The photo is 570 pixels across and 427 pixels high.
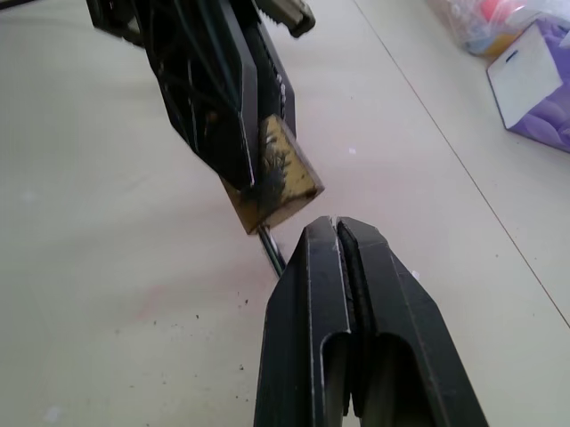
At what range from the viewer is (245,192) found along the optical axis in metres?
0.096

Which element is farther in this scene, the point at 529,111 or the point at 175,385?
the point at 529,111

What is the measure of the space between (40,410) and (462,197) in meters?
0.276

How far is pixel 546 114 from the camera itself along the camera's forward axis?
0.315m

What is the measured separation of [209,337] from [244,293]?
0.026 metres

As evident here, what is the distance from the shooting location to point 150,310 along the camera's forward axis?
15.3 centimetres

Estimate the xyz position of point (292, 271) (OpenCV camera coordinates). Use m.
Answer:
(0.002, 0.012, 0.073)

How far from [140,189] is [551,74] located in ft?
1.135

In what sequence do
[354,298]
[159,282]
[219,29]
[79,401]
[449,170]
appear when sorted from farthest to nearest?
[449,170]
[159,282]
[79,401]
[219,29]
[354,298]

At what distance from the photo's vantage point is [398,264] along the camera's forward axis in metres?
0.071

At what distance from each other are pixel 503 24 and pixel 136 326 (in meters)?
0.413

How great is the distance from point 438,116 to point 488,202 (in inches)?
3.53

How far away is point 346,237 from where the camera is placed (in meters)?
0.083

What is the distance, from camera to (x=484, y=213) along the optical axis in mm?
264

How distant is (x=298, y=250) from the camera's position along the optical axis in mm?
80

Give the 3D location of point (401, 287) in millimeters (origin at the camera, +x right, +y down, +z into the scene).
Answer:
(22, 14, 65)

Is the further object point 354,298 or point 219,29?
point 219,29

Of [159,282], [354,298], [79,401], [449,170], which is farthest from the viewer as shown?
[449,170]

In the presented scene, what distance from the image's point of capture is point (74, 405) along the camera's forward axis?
0.419 feet

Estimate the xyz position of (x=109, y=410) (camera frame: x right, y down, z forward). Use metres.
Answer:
(-0.064, 0.074, 0.130)

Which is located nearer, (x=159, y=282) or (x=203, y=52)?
(x=203, y=52)

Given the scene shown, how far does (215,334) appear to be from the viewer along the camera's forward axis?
0.157 m

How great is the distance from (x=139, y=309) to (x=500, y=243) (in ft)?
0.798
